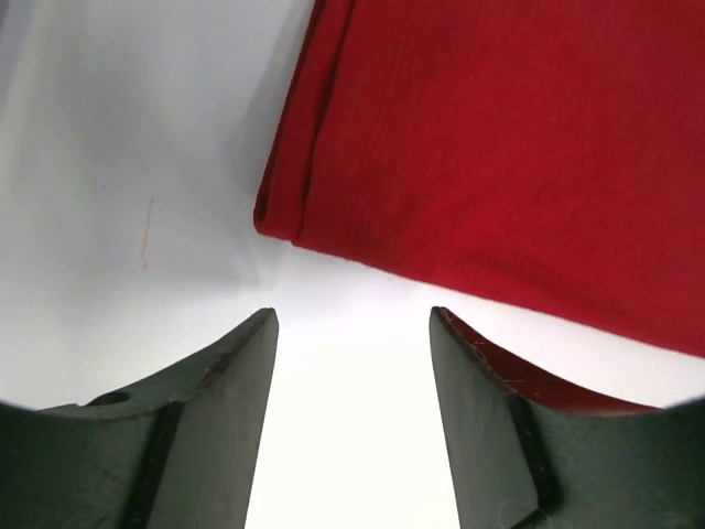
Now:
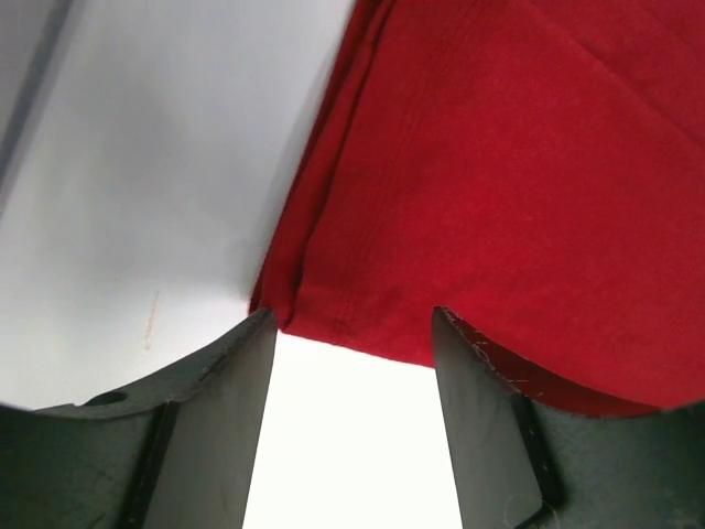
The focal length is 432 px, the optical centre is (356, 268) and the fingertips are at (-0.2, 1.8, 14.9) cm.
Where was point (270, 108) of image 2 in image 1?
out of view
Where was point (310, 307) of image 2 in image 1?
[321, 216]
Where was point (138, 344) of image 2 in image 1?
[134, 263]
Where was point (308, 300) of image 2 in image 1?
[319, 208]
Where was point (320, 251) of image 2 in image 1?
[328, 154]
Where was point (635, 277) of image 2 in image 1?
[670, 190]
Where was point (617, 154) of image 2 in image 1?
[651, 40]
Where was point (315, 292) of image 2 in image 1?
[326, 199]
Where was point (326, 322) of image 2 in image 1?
[340, 232]
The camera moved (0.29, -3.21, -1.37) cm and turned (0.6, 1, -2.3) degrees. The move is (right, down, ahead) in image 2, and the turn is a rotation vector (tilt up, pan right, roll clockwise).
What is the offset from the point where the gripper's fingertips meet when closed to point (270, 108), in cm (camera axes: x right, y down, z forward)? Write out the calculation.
In image 1: out of view, so can't triangulate
Depth: about 14.2 cm
Right of the camera = (x - centre x) * depth / focal length = (270 - 356) * 14.2 / 432 = -2.8 cm
Down from the camera = (y - centre y) * depth / focal length = (108 - 268) * 14.2 / 432 = -5.3 cm
Offset = (right, down, depth) - fingertips = (-2.8, -5.3, 14.2) - (-0.2, 1.8, 14.9) = (-2.6, -7.1, -0.7) cm
Between the fingers? no
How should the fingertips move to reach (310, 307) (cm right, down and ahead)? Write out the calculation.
In image 1: (321, 216)
Lens distortion: small
Without the rotation = (321, 216) rotated by (-0.6, -1, 2.3) degrees = (315, 219)
Shift in y = 219 - 307 = -88 px
Pixels from centre = 219 - 268 = -49 px
Depth = (focal length * move down - pixels from centre * move ahead) / shift = (432 * (-3.21) - (-49) * (-1.37)) / (-88) = (-1386.72 - 67.13) / (-88) = -1453.85 / (-88) = 16.5 cm
Right of the camera = (x - centre x) * depth / focal length = (310 - 356) * 16.5 / 432 = -1.8 cm
Down from the camera = (y - centre y) * depth / focal length = (307 - 268) * 16.5 / 432 = 1.5 cm
Offset = (right, down, depth) - fingertips = (-1.8, 1.5, 16.5) - (-0.2, 1.8, 14.9) = (-1.6, -0.3, 1.6) cm
Between the fingers? maybe
